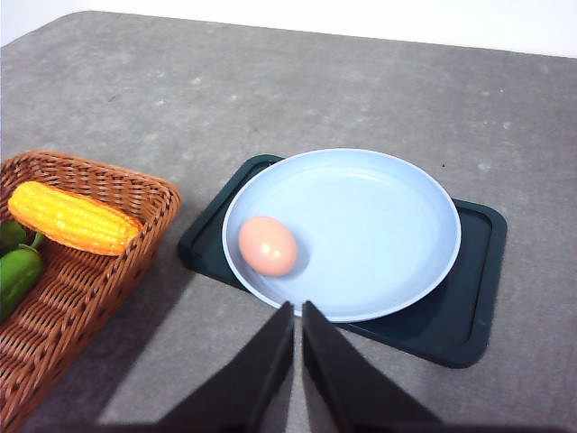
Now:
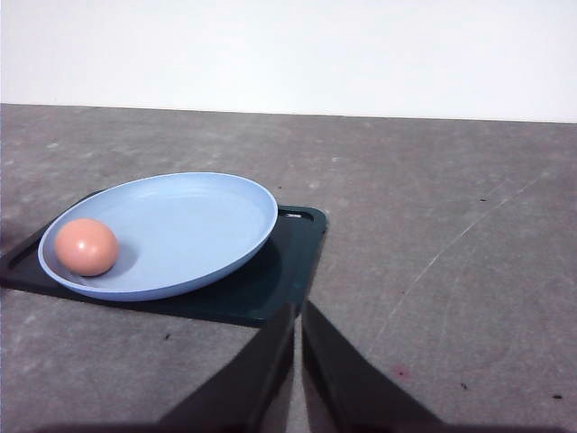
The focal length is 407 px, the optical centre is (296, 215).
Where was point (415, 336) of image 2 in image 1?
out of view
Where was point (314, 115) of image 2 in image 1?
[475, 49]
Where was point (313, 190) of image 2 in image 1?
[484, 174]
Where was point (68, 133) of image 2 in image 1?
[207, 64]
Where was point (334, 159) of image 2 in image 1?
[505, 125]
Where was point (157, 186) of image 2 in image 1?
[317, 162]
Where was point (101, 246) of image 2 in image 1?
[283, 251]
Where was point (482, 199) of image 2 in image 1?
out of view
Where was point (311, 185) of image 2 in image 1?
[481, 165]
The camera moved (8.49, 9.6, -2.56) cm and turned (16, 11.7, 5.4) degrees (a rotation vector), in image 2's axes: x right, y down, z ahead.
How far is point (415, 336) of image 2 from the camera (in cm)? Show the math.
Match in image 1: out of view, so can't triangulate
Depth by eye ≈ 28.3 cm
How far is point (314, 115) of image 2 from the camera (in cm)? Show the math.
Match in image 1: (475, 49)
Lens distortion: small
Without the rotation = (475, 49) rotated by (-16, -11.7, -5.4) degrees = (365, 167)
Disparity in y = 167 − 115 = 52 px
Pixels from centre = 167 − 215 = -48 px
Depth = (focal length × move down − pixels from centre × move ahead) ÷ disparity = (407 × 9.6 − (-48) × (-2.56)) ÷ 52 = (3907.2 − 122.88) ÷ 52 = 3784.32 ÷ 52 = 72.8 cm
